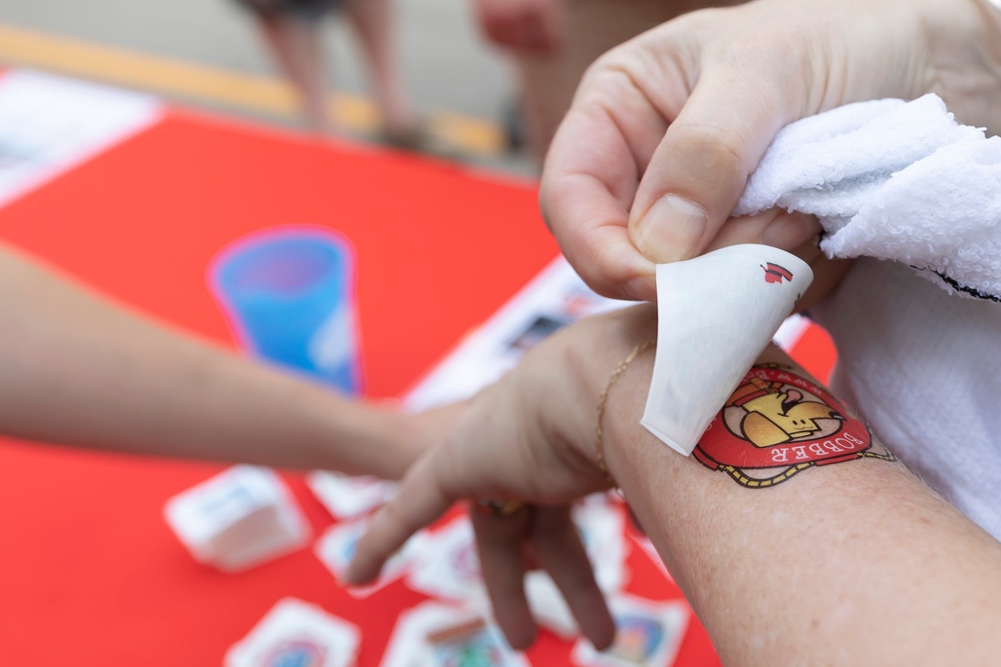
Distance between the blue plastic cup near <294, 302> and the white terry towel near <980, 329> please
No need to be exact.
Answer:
roughly 395 millimeters
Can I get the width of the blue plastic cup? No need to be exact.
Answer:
Roughly 82 millimeters.
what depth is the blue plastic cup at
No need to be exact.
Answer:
Maybe 715 millimeters.
